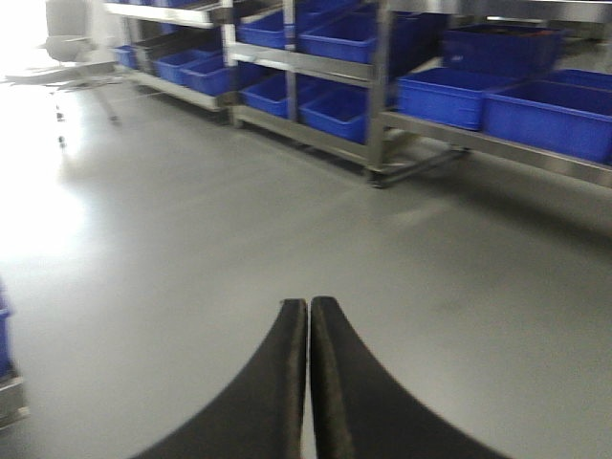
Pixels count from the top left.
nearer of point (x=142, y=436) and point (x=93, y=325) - Point (x=142, y=436)
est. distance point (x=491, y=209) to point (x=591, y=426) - 1.18 m
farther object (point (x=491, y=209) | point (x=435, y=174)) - Point (x=435, y=174)
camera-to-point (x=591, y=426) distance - 1.16 m
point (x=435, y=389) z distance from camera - 1.28 m
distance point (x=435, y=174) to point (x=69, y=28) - 2.84 m
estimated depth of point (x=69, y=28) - 3.49 m
